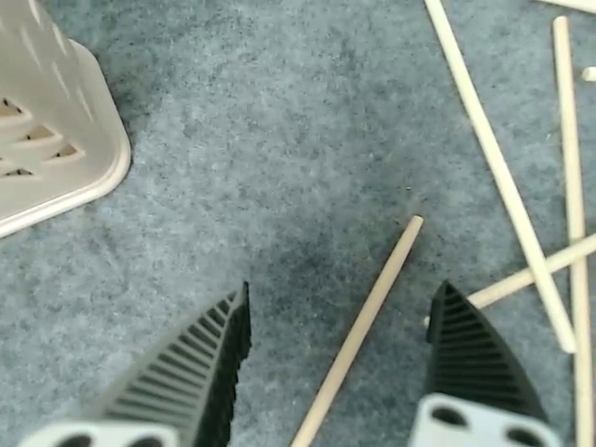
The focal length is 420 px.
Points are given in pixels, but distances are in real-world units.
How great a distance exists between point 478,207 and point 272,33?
10.5cm

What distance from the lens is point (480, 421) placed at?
0.073 metres

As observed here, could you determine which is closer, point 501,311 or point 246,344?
point 246,344

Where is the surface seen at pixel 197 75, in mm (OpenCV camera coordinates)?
(-38, -58, 166)

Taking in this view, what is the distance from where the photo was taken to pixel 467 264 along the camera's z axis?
15.4cm

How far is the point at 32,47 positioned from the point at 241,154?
0.243 feet

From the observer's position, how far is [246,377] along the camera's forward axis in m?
0.150

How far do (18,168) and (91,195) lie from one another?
0.031 meters

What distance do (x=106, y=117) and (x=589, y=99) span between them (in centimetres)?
18.2

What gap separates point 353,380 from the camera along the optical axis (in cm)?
15.0

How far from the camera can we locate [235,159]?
161 mm

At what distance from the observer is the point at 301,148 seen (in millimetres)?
161

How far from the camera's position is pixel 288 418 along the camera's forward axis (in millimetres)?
148

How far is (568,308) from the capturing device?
15.3cm

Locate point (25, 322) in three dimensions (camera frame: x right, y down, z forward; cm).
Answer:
(-9.8, 3.6, 15.3)

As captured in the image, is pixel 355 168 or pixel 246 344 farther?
pixel 355 168

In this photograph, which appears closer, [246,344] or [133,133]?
[246,344]

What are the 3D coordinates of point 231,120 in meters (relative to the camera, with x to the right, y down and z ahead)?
(-0.024, -0.040, 0.163)

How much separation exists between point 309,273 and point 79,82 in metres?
0.103

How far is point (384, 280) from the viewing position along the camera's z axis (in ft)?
0.495

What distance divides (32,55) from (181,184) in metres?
0.066
